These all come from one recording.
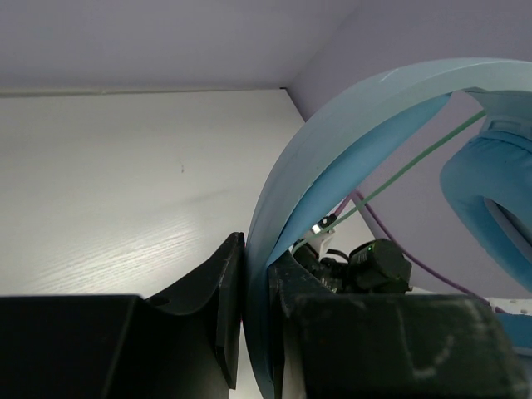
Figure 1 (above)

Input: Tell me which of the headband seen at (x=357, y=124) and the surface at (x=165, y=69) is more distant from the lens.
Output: the surface at (x=165, y=69)
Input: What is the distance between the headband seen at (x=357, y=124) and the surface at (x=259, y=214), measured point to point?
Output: 4.5 centimetres
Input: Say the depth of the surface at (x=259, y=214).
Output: 11.8 centimetres
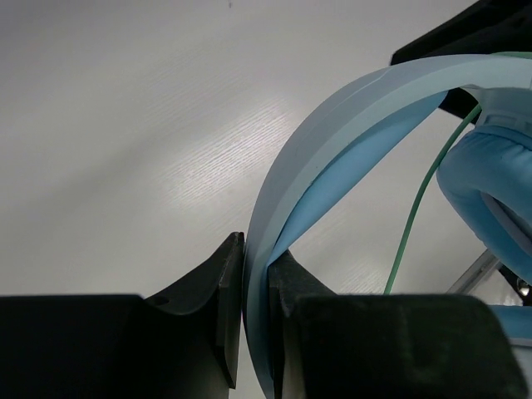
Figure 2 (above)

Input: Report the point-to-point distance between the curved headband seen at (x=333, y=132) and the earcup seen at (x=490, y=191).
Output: 9.8 centimetres
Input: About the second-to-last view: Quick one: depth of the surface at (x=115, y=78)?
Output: 62.6 centimetres
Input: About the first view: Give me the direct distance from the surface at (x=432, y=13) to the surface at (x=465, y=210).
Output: 72.7 centimetres
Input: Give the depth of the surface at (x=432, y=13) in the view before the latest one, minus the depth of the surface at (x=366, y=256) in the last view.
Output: 27.5 centimetres
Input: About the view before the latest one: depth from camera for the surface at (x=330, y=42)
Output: 88.6 centimetres
